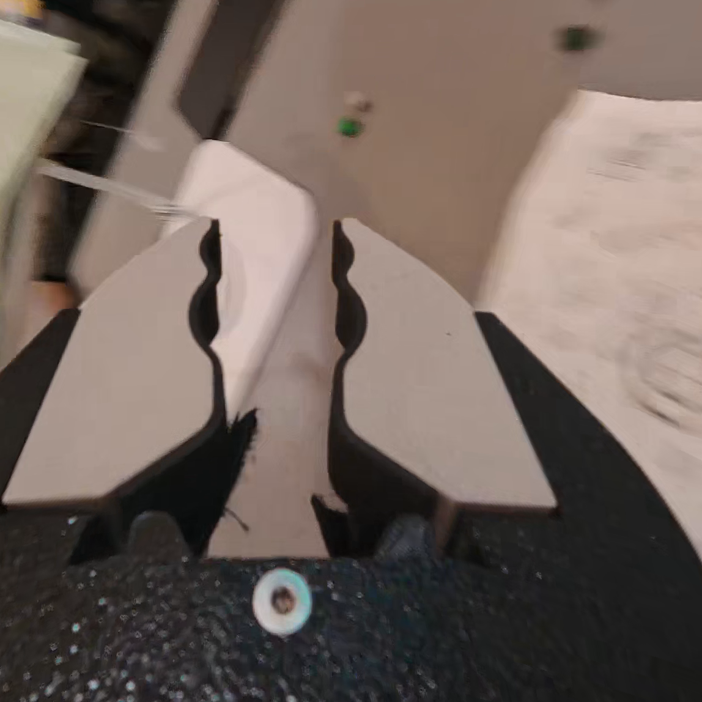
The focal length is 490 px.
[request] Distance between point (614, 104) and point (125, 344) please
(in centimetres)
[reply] 22.3 cm.
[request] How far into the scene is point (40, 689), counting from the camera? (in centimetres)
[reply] 4.6 cm.
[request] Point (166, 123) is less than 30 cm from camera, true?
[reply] No.
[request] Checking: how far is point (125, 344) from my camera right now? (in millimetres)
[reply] 82 mm.
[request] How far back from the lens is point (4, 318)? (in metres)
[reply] 0.253 m.
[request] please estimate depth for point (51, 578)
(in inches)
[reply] 2.2 in.
